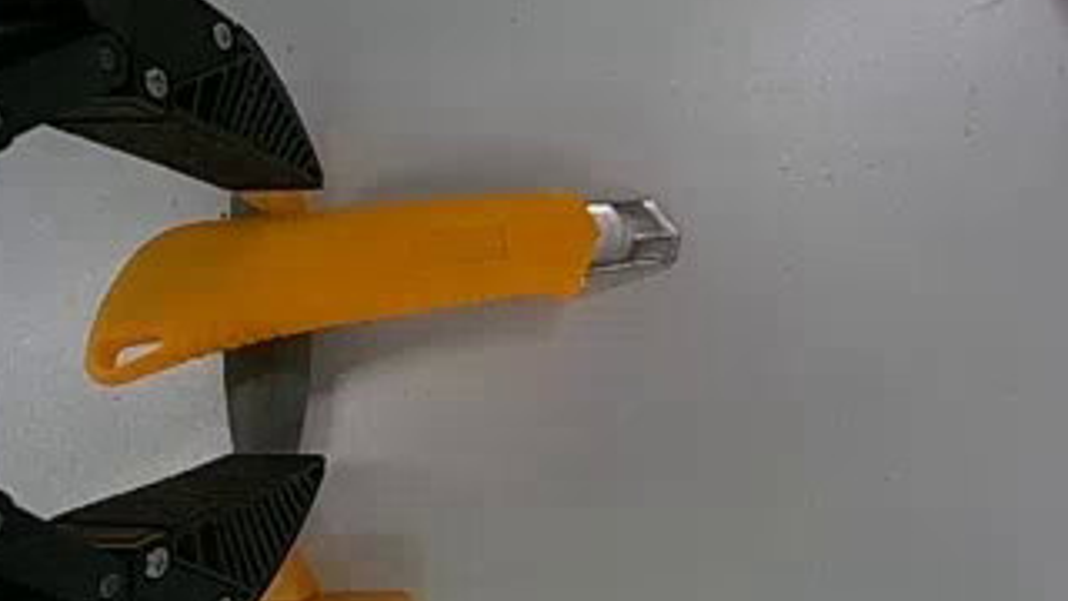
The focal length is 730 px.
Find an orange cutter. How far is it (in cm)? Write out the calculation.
Location: (395, 262)
Endpoints: (98, 315), (655, 206)
Size in pixels = √((655 − 98)² + (315 − 206)²) = 568 px
Actual size ≈ 14.7 cm
Depth = focal length × actual size / size in pixels = 730 × 14.7 / 568 = 18.9 cm
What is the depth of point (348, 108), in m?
0.221
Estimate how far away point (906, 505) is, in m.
0.207
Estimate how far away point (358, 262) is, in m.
0.179
